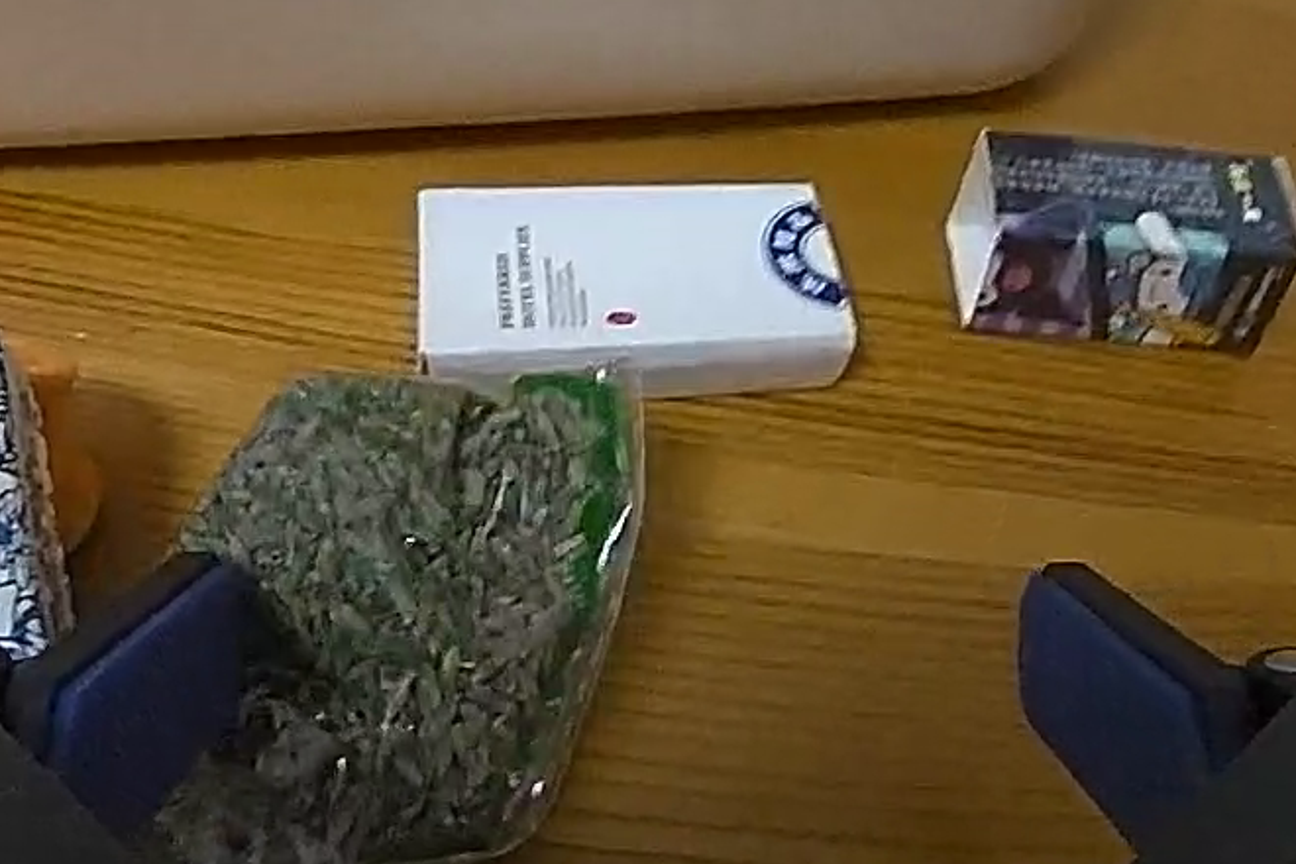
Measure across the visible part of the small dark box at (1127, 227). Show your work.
Physical span ≈ 2.9 cm
Opposite edges: (1119, 341), (1133, 144)
Apparent span = √((1133 − 1119)² + (341 − 144)²) = 197 px
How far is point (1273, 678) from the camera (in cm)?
9.3
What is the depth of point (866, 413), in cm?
20.1
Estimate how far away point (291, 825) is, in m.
0.118
